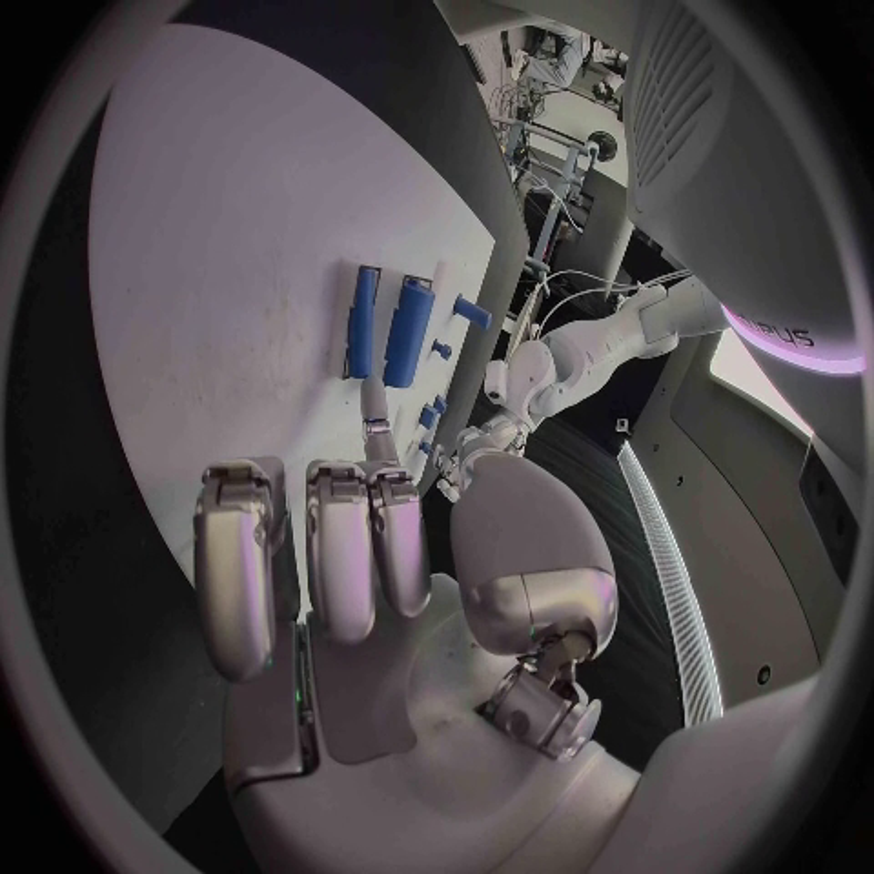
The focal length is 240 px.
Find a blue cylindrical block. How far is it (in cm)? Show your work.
Position in the image: (410, 317)
Opposite edges: (390, 329), (423, 338)
Span in pixels = √((423 - 390)² + (338 - 329)²) = 34 px
Real span ≈ 2.3 cm
Distance = focal length · real span / span in pixels = 240 · 2.3 / 34 = 16.2 cm
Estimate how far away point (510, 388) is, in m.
0.408
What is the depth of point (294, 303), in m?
0.100
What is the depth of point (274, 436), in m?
0.121
